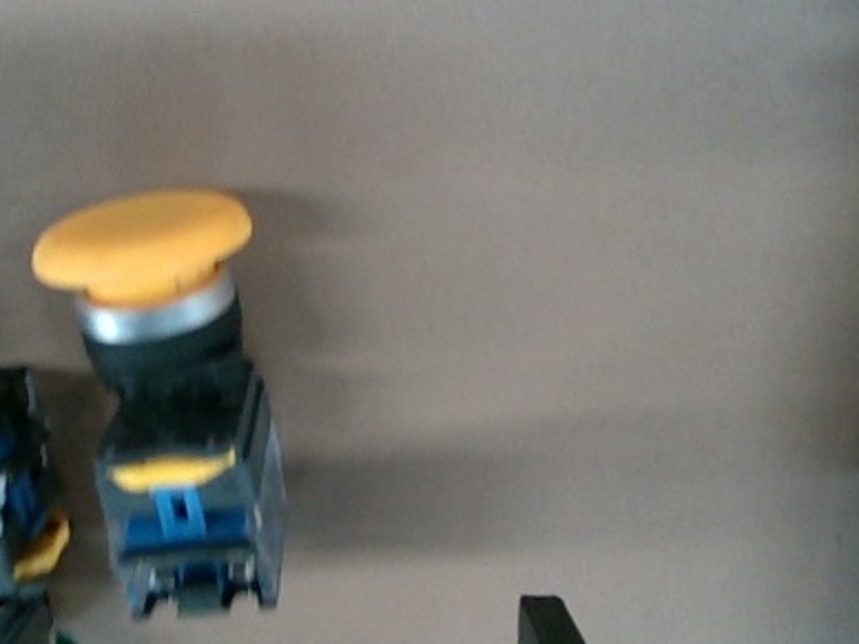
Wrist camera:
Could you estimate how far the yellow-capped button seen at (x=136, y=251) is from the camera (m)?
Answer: Approximately 0.145 metres.
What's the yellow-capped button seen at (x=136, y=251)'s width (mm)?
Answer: Approximately 35 millimetres.
